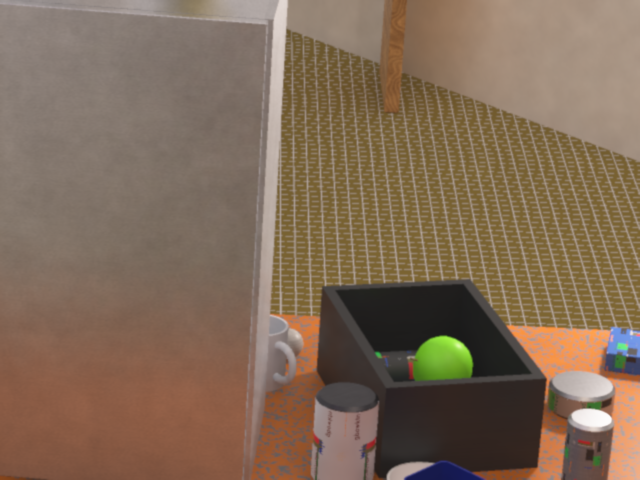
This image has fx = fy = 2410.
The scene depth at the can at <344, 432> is 280 cm.
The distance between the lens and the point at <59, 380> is 276 cm.
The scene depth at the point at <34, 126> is 265 cm.
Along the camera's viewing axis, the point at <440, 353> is 291 cm out.
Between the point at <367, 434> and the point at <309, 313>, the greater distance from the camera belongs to the point at <309, 313>.
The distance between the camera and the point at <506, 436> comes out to 289 cm.
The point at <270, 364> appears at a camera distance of 306 cm.
